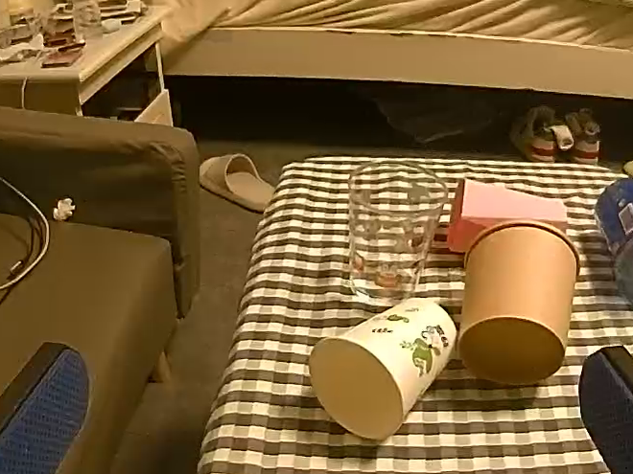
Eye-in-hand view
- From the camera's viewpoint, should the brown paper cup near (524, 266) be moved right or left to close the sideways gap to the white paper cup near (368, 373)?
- Left.
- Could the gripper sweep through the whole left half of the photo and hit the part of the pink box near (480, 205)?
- No.
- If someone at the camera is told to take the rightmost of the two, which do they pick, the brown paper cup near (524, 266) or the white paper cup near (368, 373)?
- The brown paper cup.
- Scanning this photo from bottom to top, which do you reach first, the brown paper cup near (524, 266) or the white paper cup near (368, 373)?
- The white paper cup.
